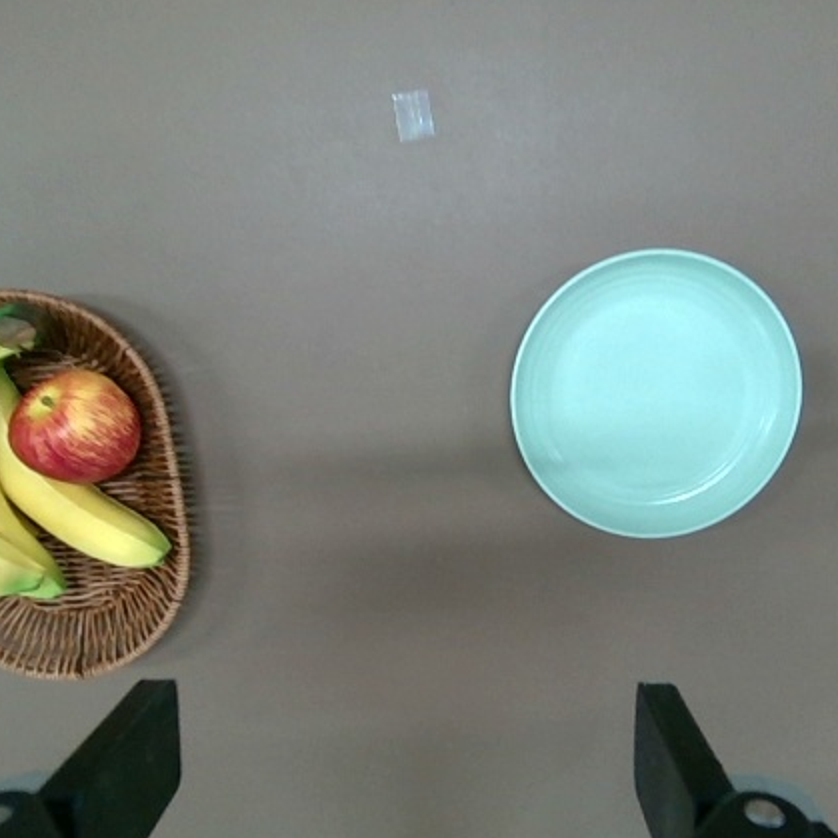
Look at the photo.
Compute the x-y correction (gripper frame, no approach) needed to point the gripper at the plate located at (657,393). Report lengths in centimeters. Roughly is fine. To center the plate located at (657,393) on the tool axis, the gripper moves 15 centimeters to the right and 4 centimeters up.
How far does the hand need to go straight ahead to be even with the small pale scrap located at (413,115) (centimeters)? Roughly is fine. The forward distance from the fingertips along the approach axis to the small pale scrap located at (413,115) is 38 centimeters.
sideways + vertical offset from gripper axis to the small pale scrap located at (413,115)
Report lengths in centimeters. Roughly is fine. The alignment correction needed for the small pale scrap located at (413,115) in the gripper's own frame is 2 centimeters to the left and 23 centimeters up.
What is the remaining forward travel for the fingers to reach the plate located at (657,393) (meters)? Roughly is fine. The approach depth from the fingertips to the plate located at (657,393) is about 0.38 meters.
